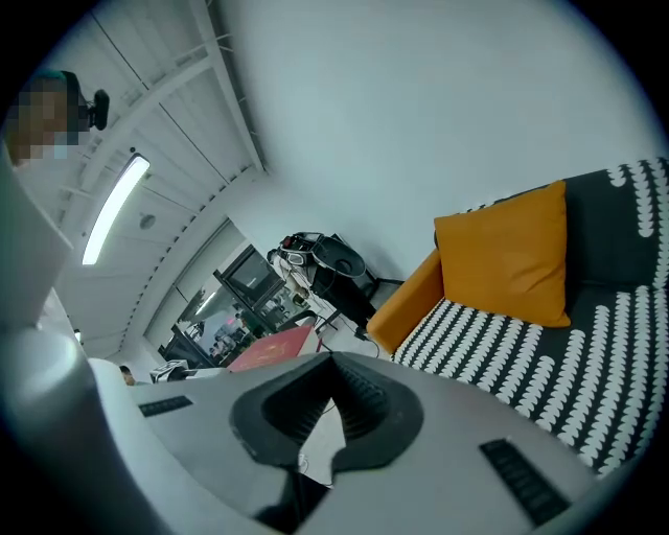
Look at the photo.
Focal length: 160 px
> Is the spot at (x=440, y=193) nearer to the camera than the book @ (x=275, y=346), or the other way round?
The book @ (x=275, y=346), it seems.
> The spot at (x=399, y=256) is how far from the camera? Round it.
134 cm from the camera.
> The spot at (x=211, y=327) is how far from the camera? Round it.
243 cm or so.
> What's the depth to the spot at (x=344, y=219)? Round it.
Its depth is about 162 cm.
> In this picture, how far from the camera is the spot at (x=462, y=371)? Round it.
Approximately 35 cm.
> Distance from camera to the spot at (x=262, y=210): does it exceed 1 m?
Yes
